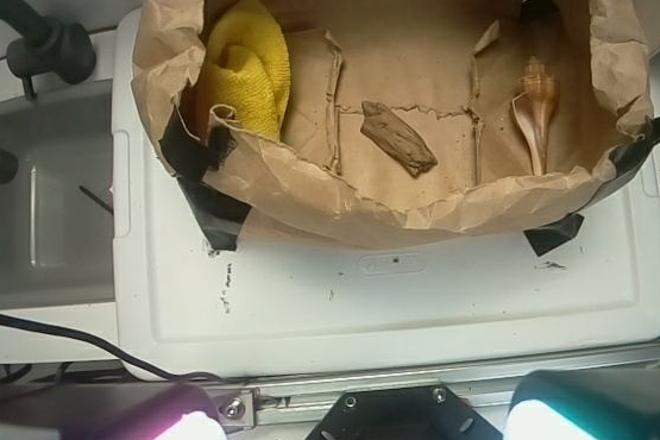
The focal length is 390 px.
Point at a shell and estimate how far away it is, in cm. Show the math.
Location: (532, 114)
Edge pixels: (512, 112), (551, 118)
Span in pixels = √((551 − 512)² + (118 − 112)²) = 39 px
Actual span ≈ 2.8 cm
Depth = focal length × actual span / span in pixels = 390 × 2.8 / 39 = 28.0 cm
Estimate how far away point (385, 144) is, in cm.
29.2
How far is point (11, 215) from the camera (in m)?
0.376
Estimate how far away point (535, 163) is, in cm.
28.5
